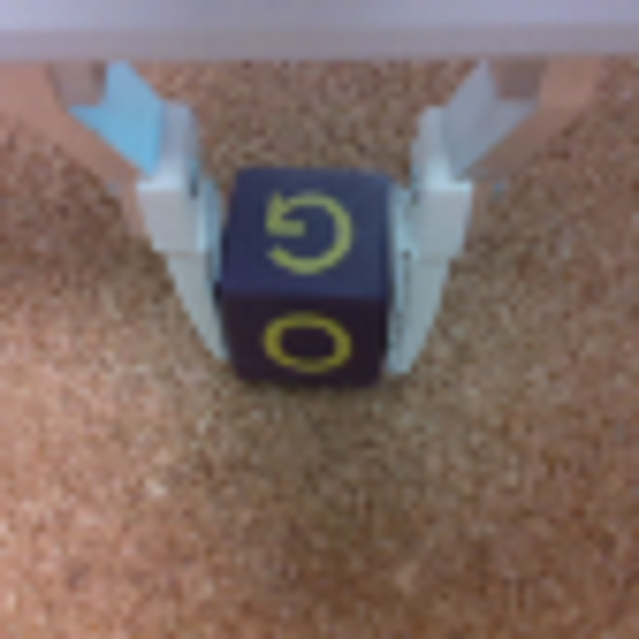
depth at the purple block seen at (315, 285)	167 millimetres
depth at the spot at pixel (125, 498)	184 millimetres
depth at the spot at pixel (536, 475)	184 millimetres
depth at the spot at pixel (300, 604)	171 millimetres
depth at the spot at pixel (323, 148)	236 millimetres
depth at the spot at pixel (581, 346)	201 millimetres
